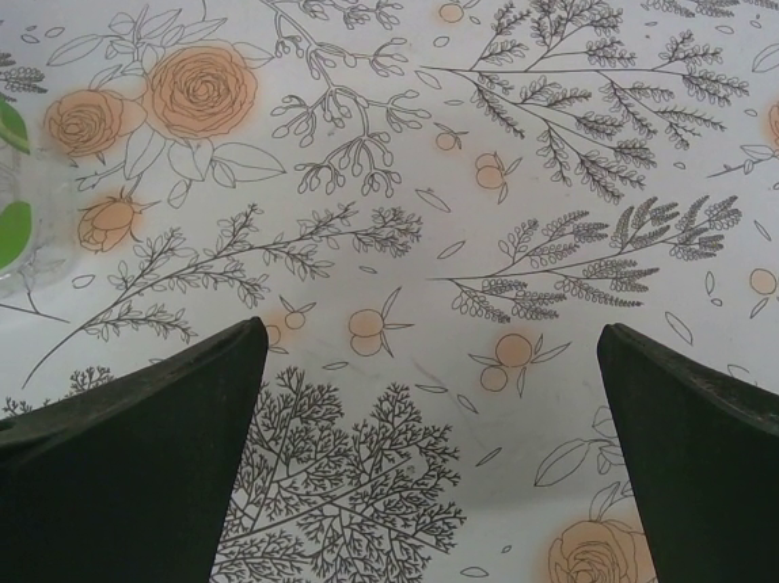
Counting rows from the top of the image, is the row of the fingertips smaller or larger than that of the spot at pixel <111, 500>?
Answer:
The row number is smaller for the fingertips.
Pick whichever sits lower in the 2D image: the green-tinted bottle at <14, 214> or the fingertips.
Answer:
The fingertips are lower in the 2D image.
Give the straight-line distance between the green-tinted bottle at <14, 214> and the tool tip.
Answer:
The fingertips are 11.8cm from the green-tinted bottle at <14, 214>.
